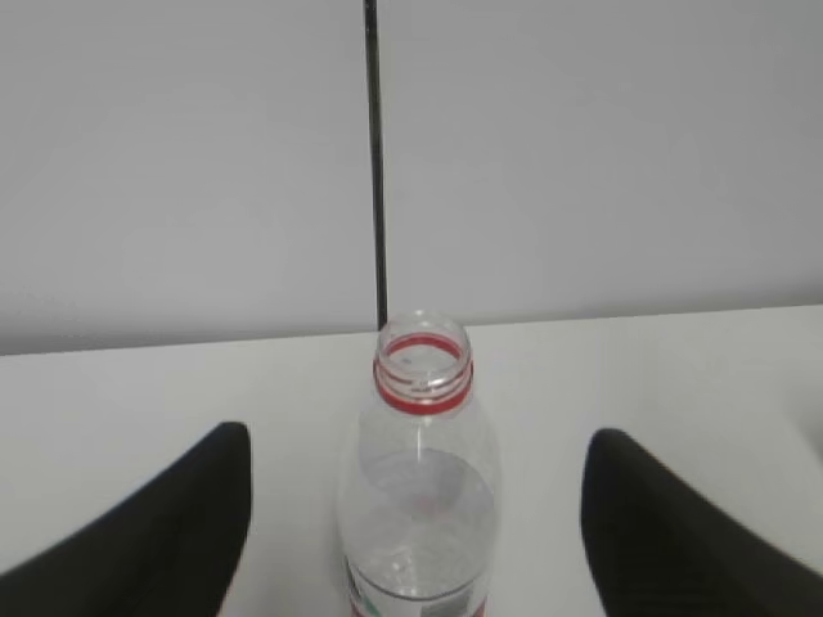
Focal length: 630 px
### What horizontal-and-vertical displacement aligns the gripper with the bottle at pixel 421,476? Report lengths in m. Reply in plain English.
0.000 m to the left and 0.055 m down, then it's aligned.

### How far forward, along the gripper's axis, is the bottle at pixel 421,476 from the tips of the jaws? Report lengths in m. Tell me briefly.
The bottle at pixel 421,476: 0.071 m.

